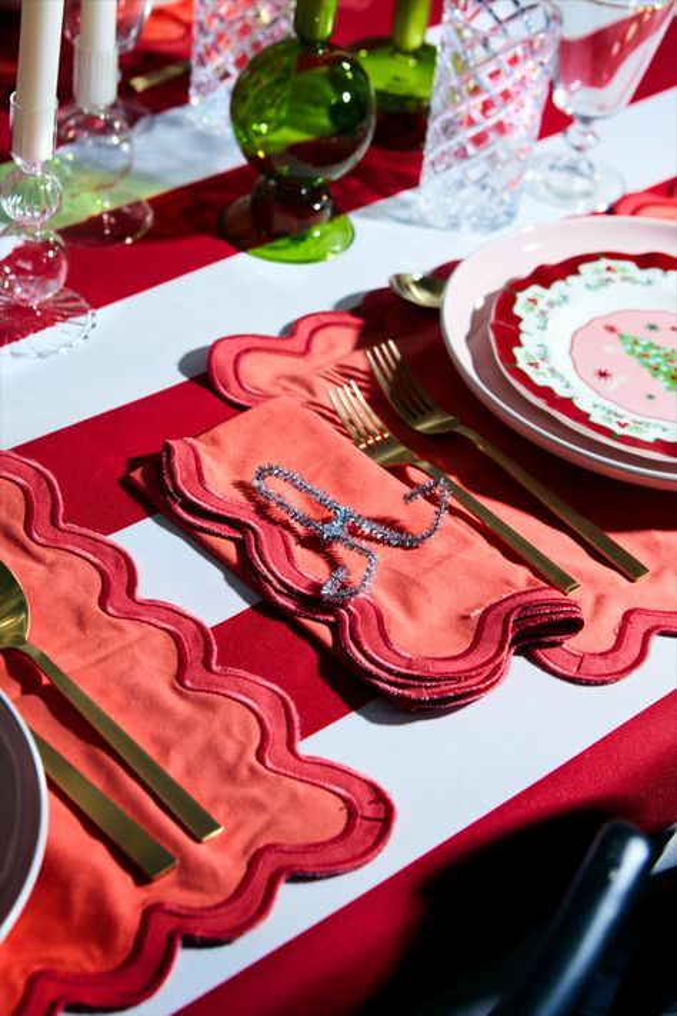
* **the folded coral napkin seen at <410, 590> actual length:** 20.8 cm.
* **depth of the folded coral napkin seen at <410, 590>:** 96.0 cm.
